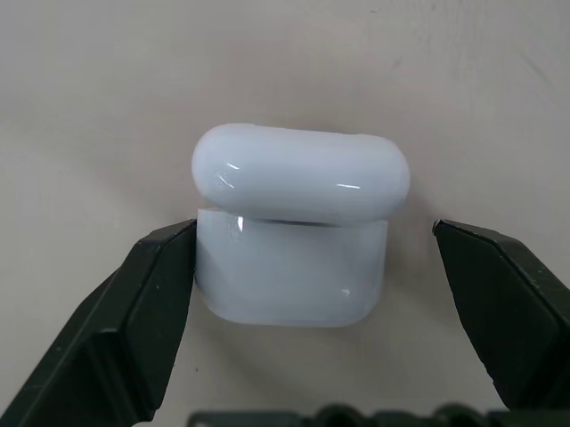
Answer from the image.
> Kindly provide the distance between the glossy white rounded plastic case seen at (x=298, y=237) and the surface at (x=506, y=74). Give it in cm.
Around 8.1 cm, point to point.
> What's the depth of the surface at (x=506, y=74) in this frame? Give it in cm.
10.4 cm.
> If I drew a straight line from the surface at (x=465, y=189) to the surface at (x=353, y=158), how long would it be? Give it in cm.
Best guess: 4.6 cm.
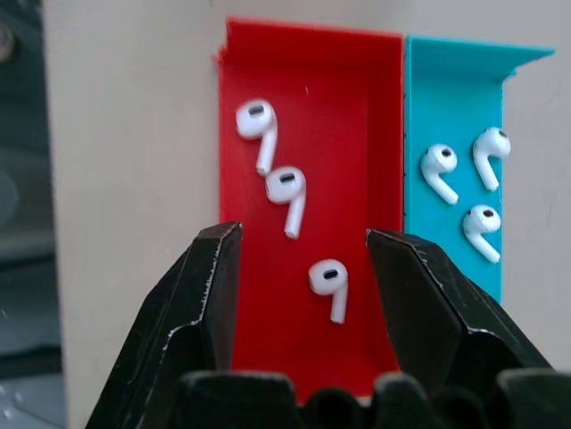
> Kindly provide the distance between the surface at (x=547, y=286) and the surface at (x=183, y=263). Give it in cm.
Around 20.5 cm, point to point.
> What's the depth of the surface at (x=135, y=356) in this frame? Give it in cm.
5.7 cm.
> If I drew a straight line from the surface at (x=135, y=356) to the surface at (x=113, y=164), how long would it be? Give it in cm.
Best guess: 11.7 cm.
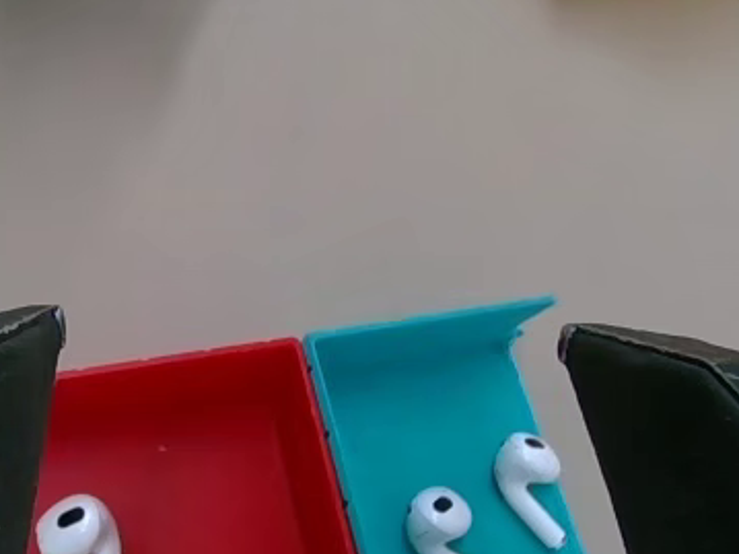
> Kindly provide the distance between the blue tray seen at (x=437, y=414) and the red tray seen at (x=206, y=454). Give it in cm.
Around 6.5 cm, point to point.
> What's the depth of the blue tray seen at (x=437, y=414) in this frame? Give it in cm.
22.7 cm.
> If I drew a straight line from the surface at (x=705, y=357) to the surface at (x=493, y=542), how long would it be? Give it in cm.
Best guess: 14.6 cm.
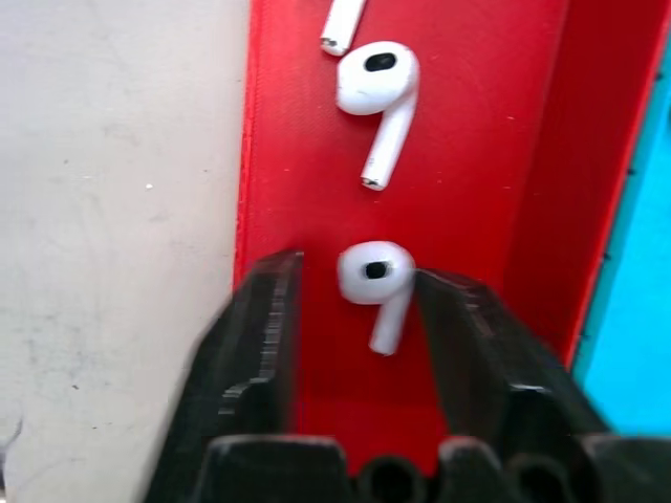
> Kindly provide the distance between the earbuds seen at (x=376, y=288) and the surface at (x=621, y=231). Give it in cm.
Around 5.8 cm, point to point.
> What's the depth of the surface at (x=180, y=176) in this frame? Give it in cm.
10.5 cm.
> If I drew a straight line from the surface at (x=72, y=74) to the surface at (x=95, y=443), how long would it be? Give it in cm.
Best guess: 10.3 cm.
